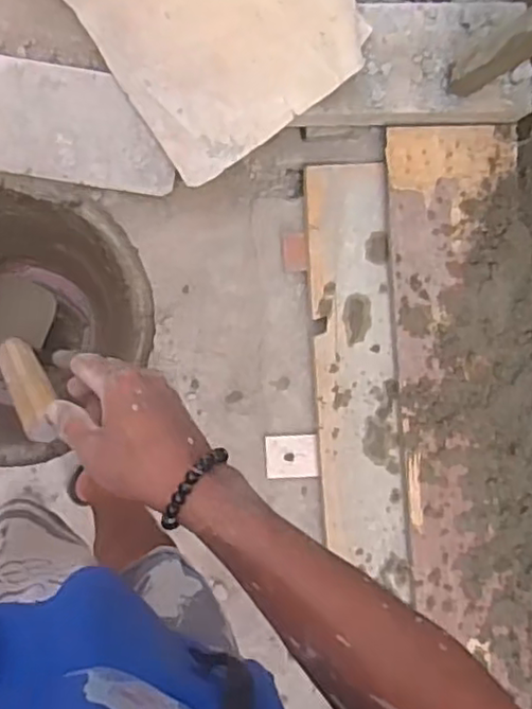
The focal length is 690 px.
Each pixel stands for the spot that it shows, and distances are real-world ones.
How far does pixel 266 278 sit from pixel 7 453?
29.78 inches

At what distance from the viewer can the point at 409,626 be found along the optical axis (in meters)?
0.409

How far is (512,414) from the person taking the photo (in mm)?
1236

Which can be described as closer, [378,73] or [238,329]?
[378,73]

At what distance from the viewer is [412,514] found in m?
1.226

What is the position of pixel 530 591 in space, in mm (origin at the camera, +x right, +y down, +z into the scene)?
(429, 384, 1236)

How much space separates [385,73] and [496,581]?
867 mm

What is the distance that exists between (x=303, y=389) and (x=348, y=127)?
1.529 ft

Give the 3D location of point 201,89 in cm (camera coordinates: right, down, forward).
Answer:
(-10.3, -42.5, 105.4)

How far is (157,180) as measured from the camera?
116.2cm

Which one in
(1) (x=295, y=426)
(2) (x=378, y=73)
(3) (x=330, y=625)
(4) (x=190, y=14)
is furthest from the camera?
(1) (x=295, y=426)

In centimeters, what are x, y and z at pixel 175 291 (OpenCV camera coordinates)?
(-17.1, -12.0, 126.1)

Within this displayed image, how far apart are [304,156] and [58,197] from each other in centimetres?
73.5

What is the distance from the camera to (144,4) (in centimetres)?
96.9

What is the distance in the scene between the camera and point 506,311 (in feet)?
4.012

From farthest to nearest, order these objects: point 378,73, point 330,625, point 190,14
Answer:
point 378,73
point 190,14
point 330,625

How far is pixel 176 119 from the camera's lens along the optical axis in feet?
3.565

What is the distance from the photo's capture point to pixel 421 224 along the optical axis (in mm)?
1201

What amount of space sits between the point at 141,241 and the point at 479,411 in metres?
0.664

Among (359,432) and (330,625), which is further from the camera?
(359,432)

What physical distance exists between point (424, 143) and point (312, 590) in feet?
3.168

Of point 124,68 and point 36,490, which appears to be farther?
point 36,490

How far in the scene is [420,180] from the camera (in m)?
1.195
